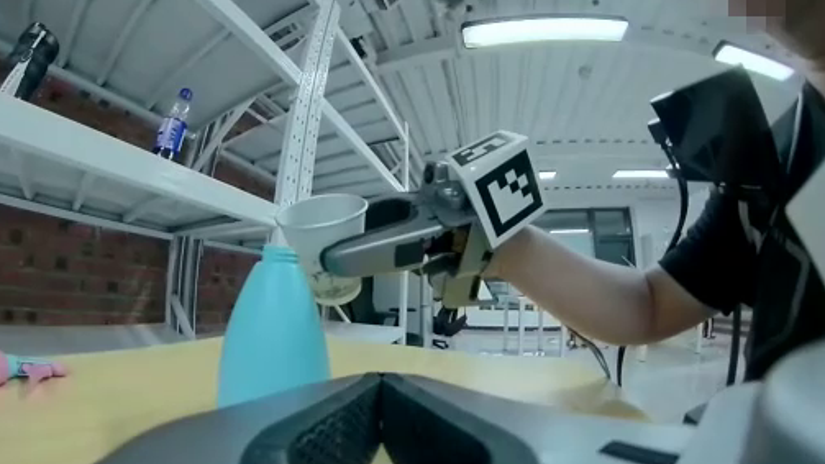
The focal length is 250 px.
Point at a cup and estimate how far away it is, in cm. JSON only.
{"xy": [325, 227], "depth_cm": 18.3}
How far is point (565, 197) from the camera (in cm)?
425.4
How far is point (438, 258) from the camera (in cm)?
21.5
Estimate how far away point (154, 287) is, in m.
0.731
